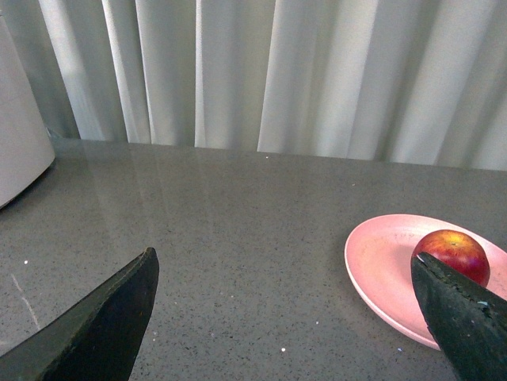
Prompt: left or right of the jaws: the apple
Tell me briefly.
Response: Confirmed: right.

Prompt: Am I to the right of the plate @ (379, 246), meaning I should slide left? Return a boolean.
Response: False

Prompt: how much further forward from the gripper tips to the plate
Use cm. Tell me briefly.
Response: Estimated 28.2 cm.

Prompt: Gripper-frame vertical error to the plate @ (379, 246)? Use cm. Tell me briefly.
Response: Move 22.4 cm down.

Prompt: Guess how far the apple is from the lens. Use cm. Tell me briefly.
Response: About 35.8 cm.

